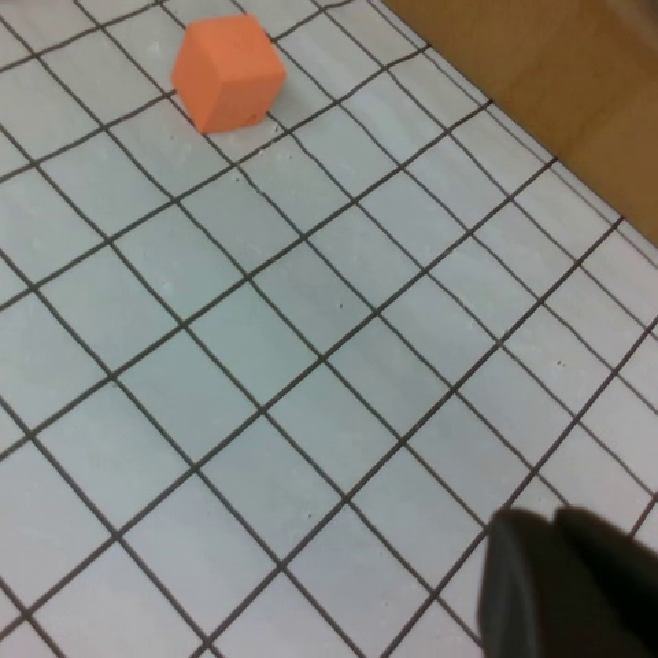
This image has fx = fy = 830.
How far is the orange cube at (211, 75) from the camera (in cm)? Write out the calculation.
True size ≈ 5.3 cm
Edge pixels: (173, 83), (281, 62)
Size in pixels = √((281 − 173)² + (83 − 62)²) = 110 px
Distance = focal length × true size ÷ size in pixels = 830 × 5.3 ÷ 110 = 40.0 cm
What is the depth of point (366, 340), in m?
0.370
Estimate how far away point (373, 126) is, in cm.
43.6
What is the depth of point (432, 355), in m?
0.377
